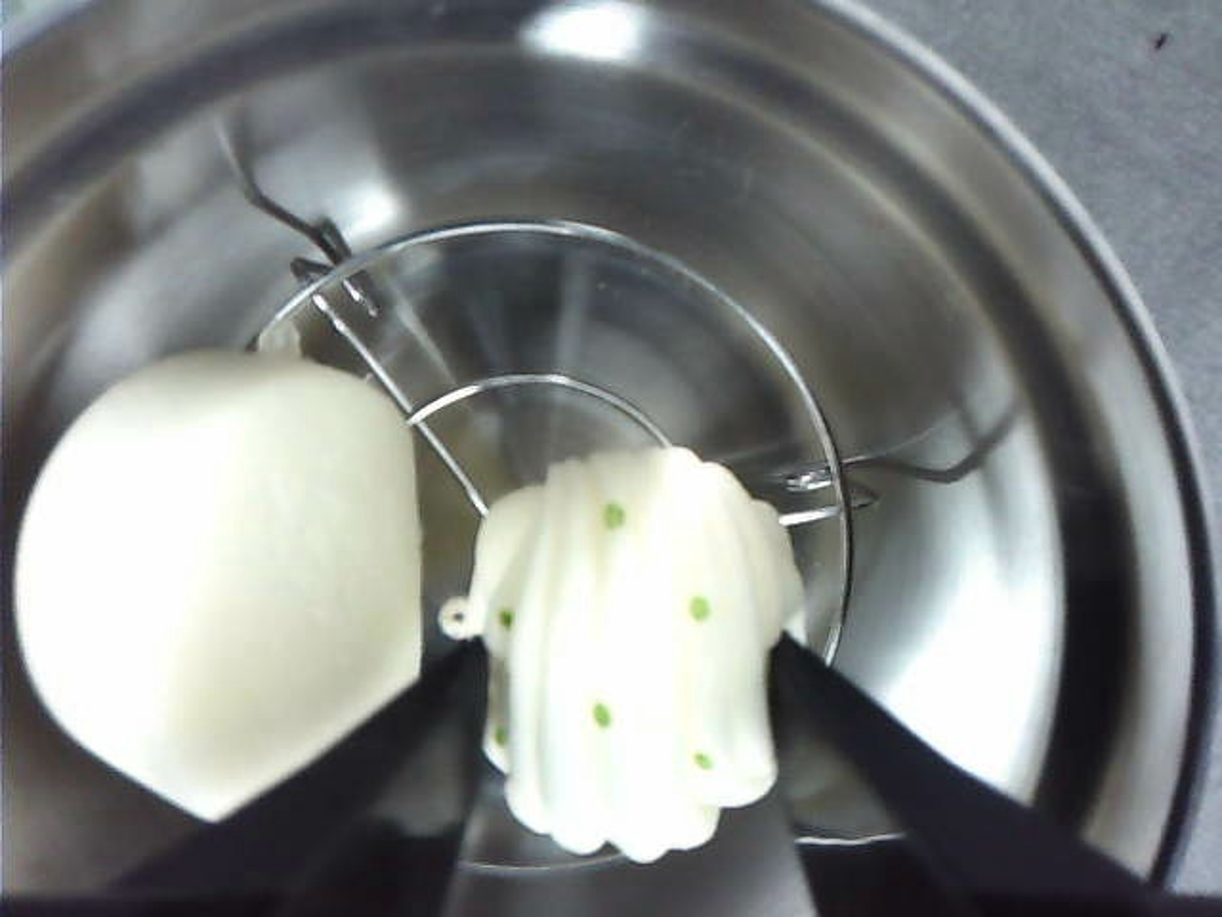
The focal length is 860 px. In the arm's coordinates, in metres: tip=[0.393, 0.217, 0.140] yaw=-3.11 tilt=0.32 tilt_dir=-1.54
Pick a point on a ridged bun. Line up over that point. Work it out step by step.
Ridged bun: pixel (642, 650)
Going straight down, the gripper lands at: (633, 662)
Gap right in the image ≈ 0.001 m
Gap up in the image ≈ 0.006 m
Image right, in the arm's axes = (cos(yaw), sin(yaw)) = (cos(-3.11), sin(-3.11)) = (-1.000, -0.032)
Image up, in the arm's axes = (-sin(yaw), cos(yaw)) = (0.032, -1.000)
Move = gap right * image right + gap up * image up = 0.001 * (-1.000, -0.032) + 0.006 * (0.032, -1.000) = (-0.001, -0.006) m
New position = tip + move = (0.393, 0.217) + (-0.001, -0.006) = (0.392, 0.211) m
Distance to move = sqrt((-0.001)^2 + (-0.006)^2) = 0.006 m
Already lined up (within 0.02 m)? 0.006 < 0.02, so yes
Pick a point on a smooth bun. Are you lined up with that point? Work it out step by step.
Smooth bun: pixel (212, 574)
Going straight down, the gripper lands at: (633, 662)
Gap right in the image ≈ -0.053 m
Gap up in the image ≈ 0.016 m
Image right, in the arm's axes = (cos(yaw), sin(yaw)) = (cos(-3.11), sin(-3.11)) = (-1.000, -0.032)
Image up, in the arm's axes = (-sin(yaw), cos(yaw)) = (0.032, -1.000)
Move = gap right * image right + gap up * image up = -0.053 * (-1.000, -0.032) + 0.016 * (0.032, -1.000) = (0.054, -0.014) m
New position = tip + move = (0.393, 0.217) + (0.054, -0.014) = (0.447, 0.203) m
Distance to move = sqrt(0.054^2 + (-0.014)^2) = 0.056 m
Lined up (within 0.02 m)? 0.056 >= 0.02, so no
